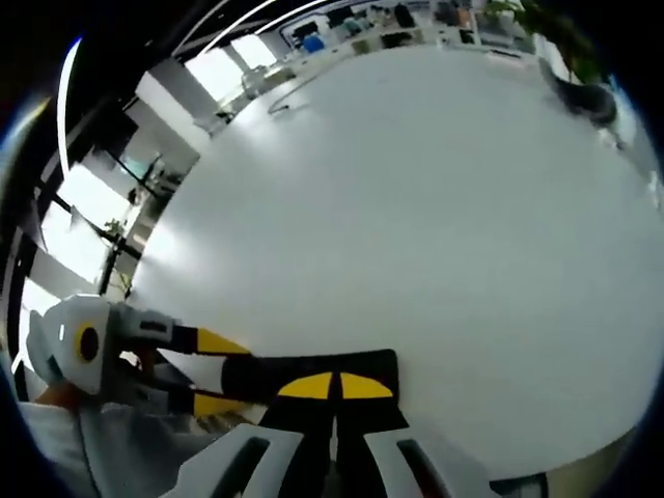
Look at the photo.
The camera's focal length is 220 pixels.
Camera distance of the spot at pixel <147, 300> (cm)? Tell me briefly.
The camera is separated from the spot at pixel <147, 300> by 34.4 centimetres.
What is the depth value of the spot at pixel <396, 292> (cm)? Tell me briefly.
The spot at pixel <396, 292> is at a depth of 14.6 centimetres.
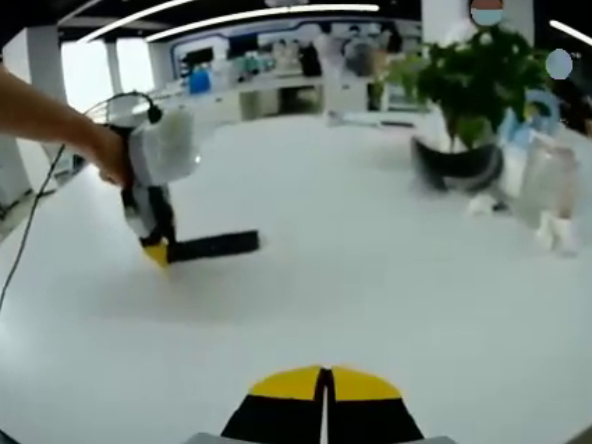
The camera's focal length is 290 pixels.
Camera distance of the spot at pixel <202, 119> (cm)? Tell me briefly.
The camera is separated from the spot at pixel <202, 119> by 259.0 centimetres.
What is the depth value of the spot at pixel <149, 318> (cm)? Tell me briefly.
The spot at pixel <149, 318> is at a depth of 29.5 centimetres.
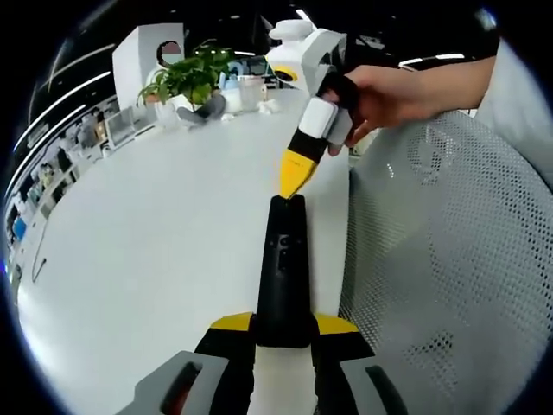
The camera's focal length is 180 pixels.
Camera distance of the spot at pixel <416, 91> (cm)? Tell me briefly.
The camera is separated from the spot at pixel <416, 91> by 9.9 centimetres.
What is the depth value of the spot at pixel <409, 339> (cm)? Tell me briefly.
The spot at pixel <409, 339> is at a depth of 9.5 centimetres.
